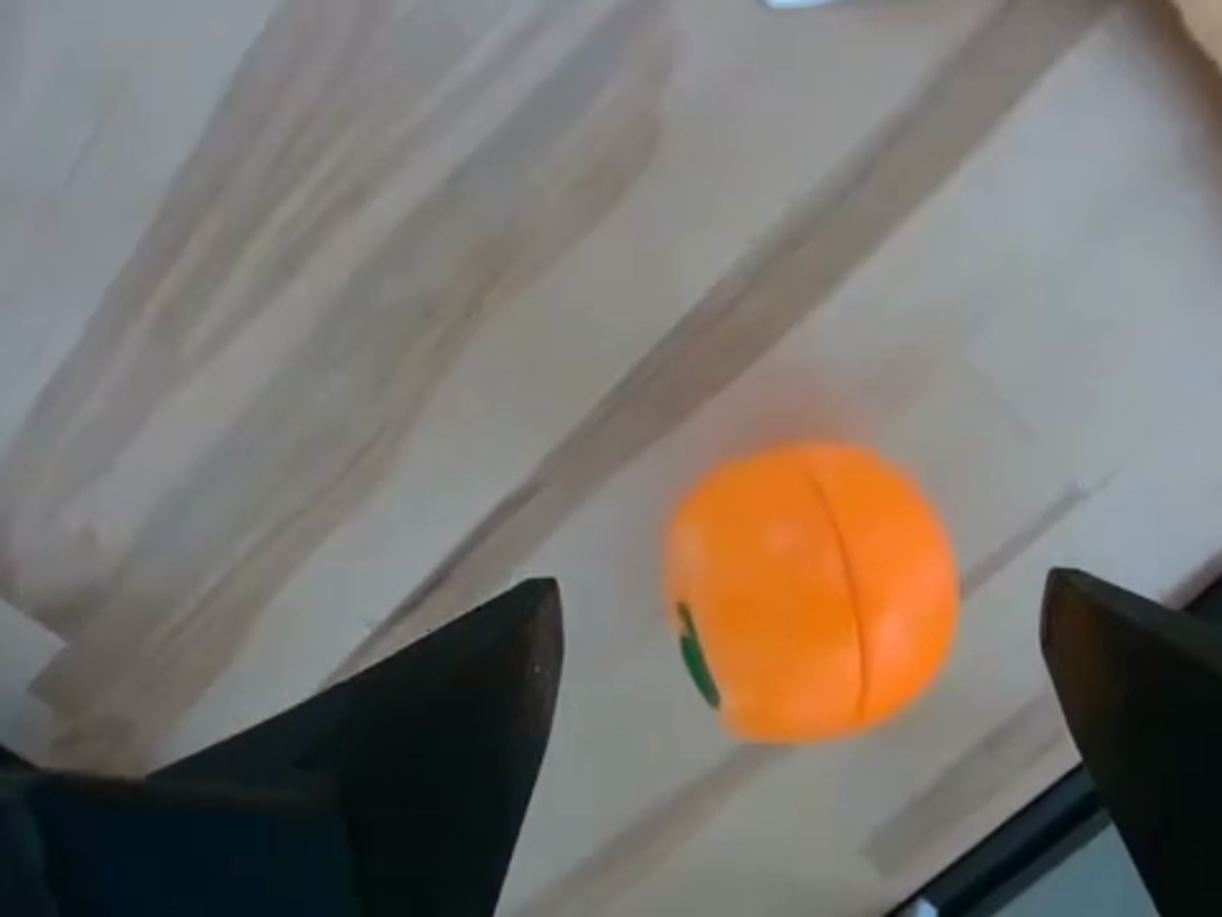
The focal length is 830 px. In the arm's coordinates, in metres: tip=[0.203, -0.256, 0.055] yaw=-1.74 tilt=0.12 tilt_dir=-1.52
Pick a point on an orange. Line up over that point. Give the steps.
Orange: at (810, 625)
Going straight down, the gripper lands at: (773, 547)
Gap right in the picture ≈ 0.005 m
Gap up in the picture ≈ -0.011 m
Picture right, in the arm's axes = (cos(yaw), sin(yaw)) = (cos(-1.74), sin(-1.74)) = (-0.168, -0.986)
Picture up, in the arm's axes = (-sin(yaw), cos(yaw)) = (0.986, -0.168)
Move = gap right · picture right + gap up · picture up = 0.005 · (-0.168, -0.986) + (-0.011) · (0.986, -0.168) = (-0.012, -0.003) m
Target = tip + move = (0.203, -0.256) + (-0.012, -0.003) = (0.191, -0.259) m
Distance to move = √((-0.012)² + (-0.003)²) = 0.012 m
Already lined up (within 0.02 m)? 0.012 < 0.02, so yes
